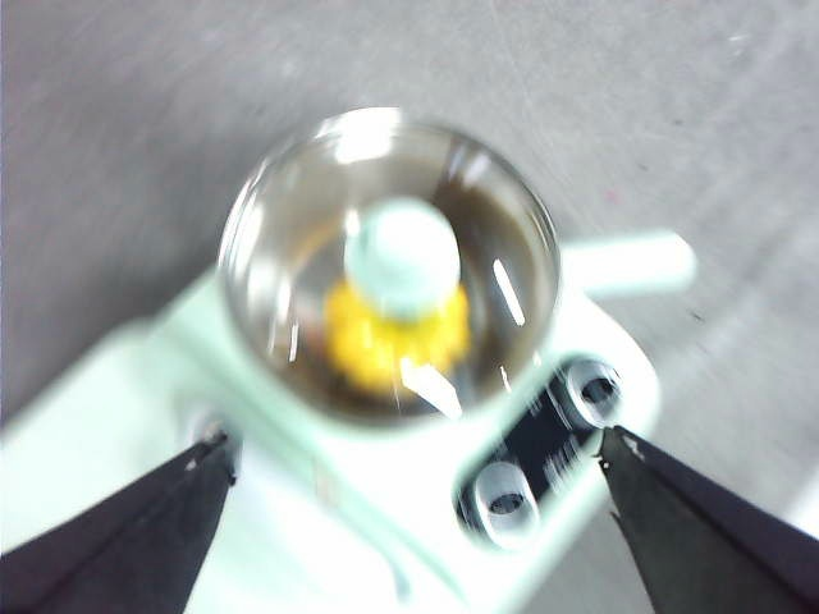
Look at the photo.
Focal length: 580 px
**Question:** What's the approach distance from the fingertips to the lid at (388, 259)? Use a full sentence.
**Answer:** Measured along the approach axis, the fingertips are short of the lid at (388, 259) by 4.4 inches.

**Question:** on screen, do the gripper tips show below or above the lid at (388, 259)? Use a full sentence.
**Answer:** In the picture, the gripper tips are below the lid at (388, 259).

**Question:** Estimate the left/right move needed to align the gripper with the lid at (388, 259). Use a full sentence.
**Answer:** The lateral offset of the lid at (388, 259) from the gripper fingertips is 0.5 inches to the left.

